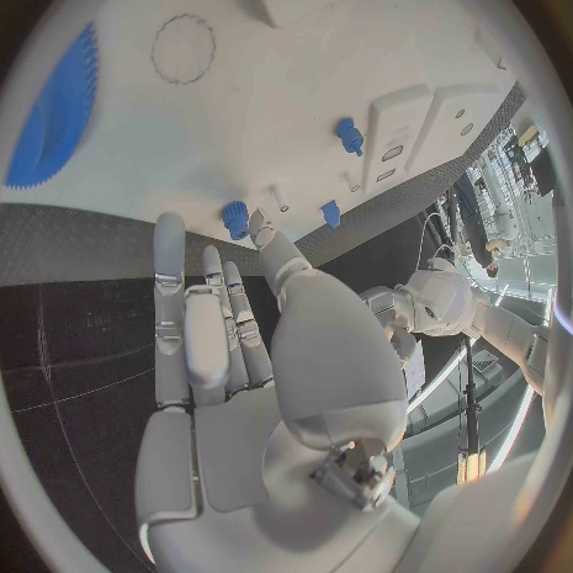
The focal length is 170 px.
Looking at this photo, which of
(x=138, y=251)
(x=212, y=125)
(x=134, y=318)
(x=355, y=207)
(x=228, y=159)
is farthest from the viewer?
(x=134, y=318)

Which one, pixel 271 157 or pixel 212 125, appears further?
pixel 271 157

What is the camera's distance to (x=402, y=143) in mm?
110

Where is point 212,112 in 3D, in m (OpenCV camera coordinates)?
(-0.034, -0.065, 0.056)

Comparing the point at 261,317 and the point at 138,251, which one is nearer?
the point at 138,251

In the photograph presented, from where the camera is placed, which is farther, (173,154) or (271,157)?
(271,157)

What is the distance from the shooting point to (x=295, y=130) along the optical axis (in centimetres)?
8.5

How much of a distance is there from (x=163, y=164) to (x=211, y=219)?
0.217ft

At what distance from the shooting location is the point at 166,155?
6.2 centimetres

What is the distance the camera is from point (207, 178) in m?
0.09

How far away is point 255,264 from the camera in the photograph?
0.32 m

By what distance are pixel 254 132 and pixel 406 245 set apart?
770mm

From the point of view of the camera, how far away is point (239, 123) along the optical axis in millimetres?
68

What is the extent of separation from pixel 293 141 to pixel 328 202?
11.5cm

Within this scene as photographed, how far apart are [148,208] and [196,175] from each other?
3.9cm

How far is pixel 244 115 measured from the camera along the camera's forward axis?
0.07m

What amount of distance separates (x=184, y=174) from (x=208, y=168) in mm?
15

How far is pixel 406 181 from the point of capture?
0.694ft

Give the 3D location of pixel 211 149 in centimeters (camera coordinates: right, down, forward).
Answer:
(-4.1, -6.0, 7.4)

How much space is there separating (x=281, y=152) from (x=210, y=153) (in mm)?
47

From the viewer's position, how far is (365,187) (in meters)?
0.17

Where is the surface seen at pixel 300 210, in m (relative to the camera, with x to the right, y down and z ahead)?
(0.016, -0.072, 0.188)

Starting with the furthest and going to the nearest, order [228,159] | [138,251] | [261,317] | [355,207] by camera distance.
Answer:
1. [261,317]
2. [355,207]
3. [138,251]
4. [228,159]
